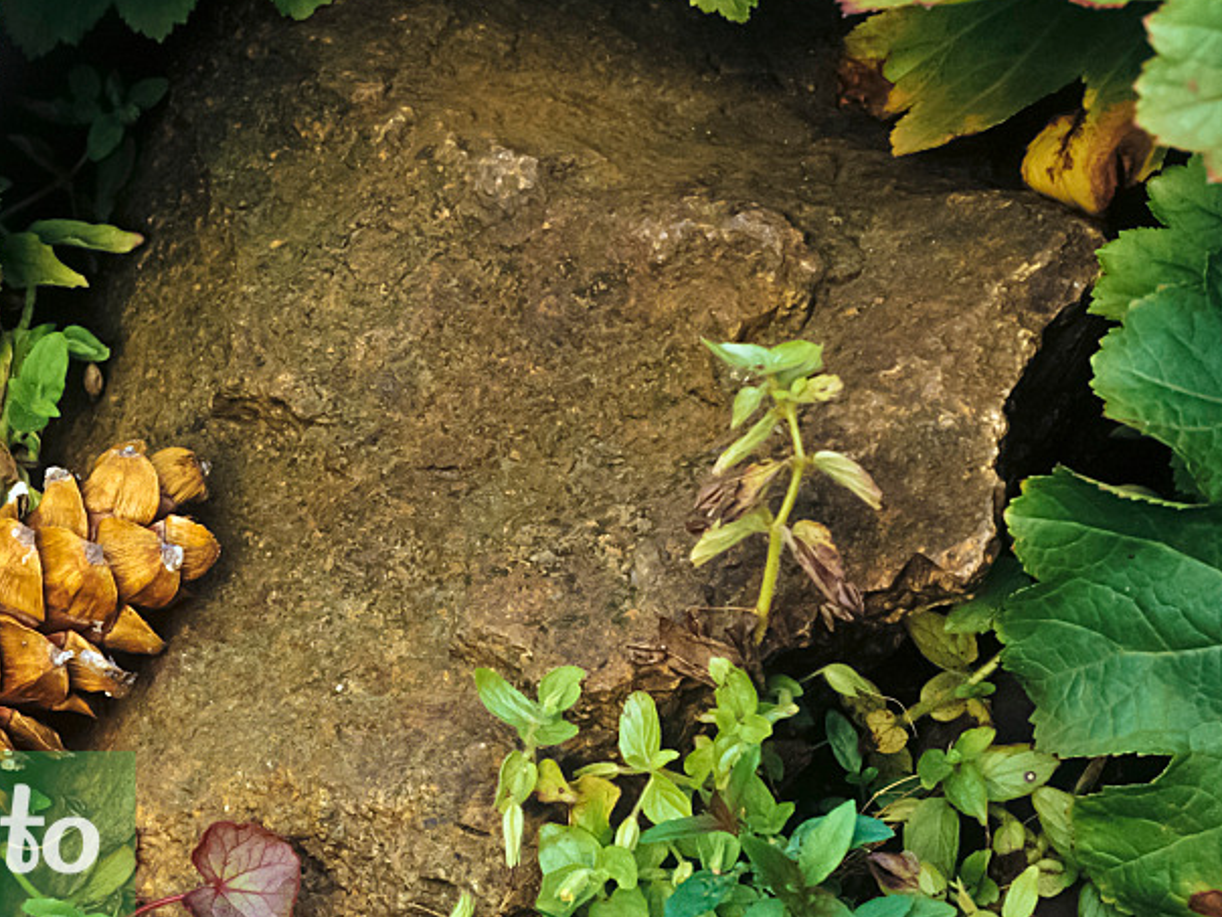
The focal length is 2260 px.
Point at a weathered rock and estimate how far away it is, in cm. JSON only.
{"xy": [510, 391], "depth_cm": 70.2}
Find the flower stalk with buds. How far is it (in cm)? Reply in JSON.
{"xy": [781, 474], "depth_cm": 65.7}
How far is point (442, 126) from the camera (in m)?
0.740
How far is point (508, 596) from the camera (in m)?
0.671
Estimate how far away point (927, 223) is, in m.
0.697
